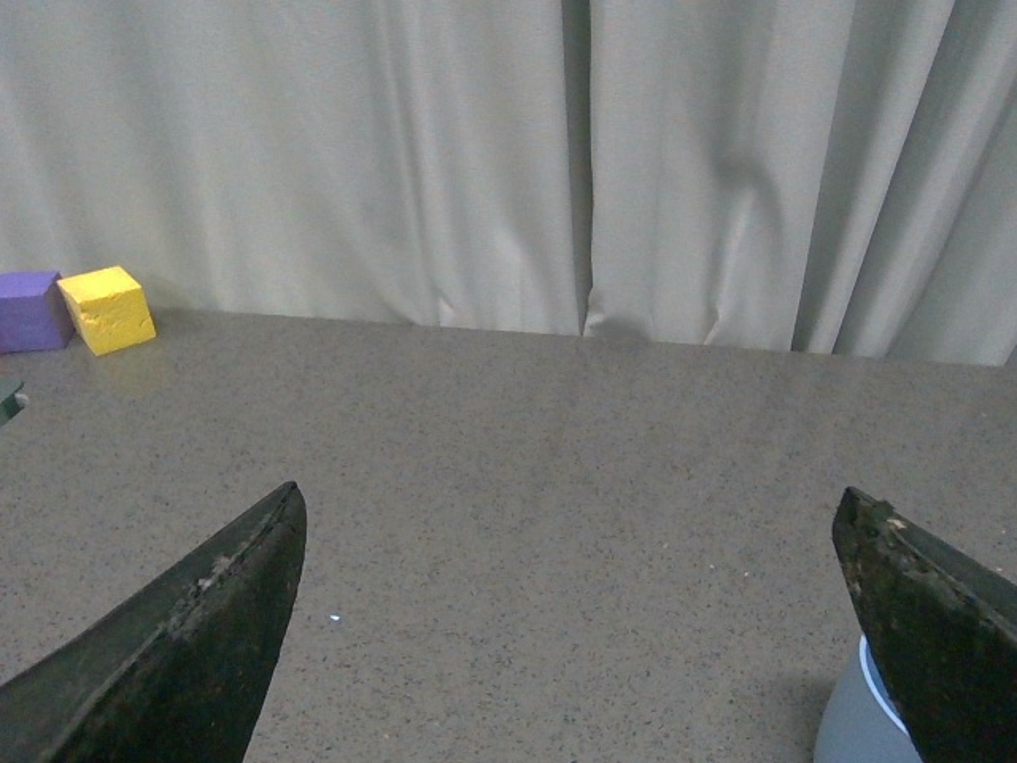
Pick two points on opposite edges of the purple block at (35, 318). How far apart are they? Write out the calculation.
Physical size ≈ 7.6 cm
Endpoints: (33, 272), (37, 350)
Size in the image = √((37 − 33)² + (350 − 272)²) = 78 px
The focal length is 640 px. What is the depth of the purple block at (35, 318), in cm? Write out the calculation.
Distance = focal length × physical size ÷ size in the image = 640 × 7.6 ÷ 78 = 62.4 cm
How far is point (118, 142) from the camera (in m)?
0.587
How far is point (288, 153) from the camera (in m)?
0.592
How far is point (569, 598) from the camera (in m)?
0.407
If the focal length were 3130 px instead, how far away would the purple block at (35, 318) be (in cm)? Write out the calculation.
Distance = focal length × physical size ÷ size in the image = 3130 × 7.6 ÷ 78 = 305.0 cm
